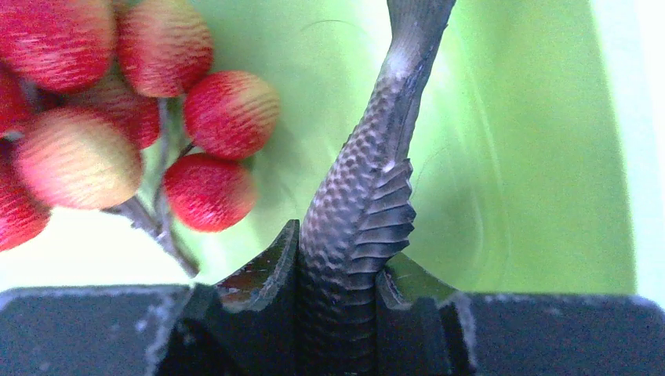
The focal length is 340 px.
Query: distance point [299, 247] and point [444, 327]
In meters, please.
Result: 0.075 meters
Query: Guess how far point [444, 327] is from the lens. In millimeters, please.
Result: 32 millimeters
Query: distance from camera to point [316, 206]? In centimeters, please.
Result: 9.9 centimeters
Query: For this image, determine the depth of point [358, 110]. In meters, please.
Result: 0.159 meters
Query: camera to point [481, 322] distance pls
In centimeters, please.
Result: 3.2 centimeters
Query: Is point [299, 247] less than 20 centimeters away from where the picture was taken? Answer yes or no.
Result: yes
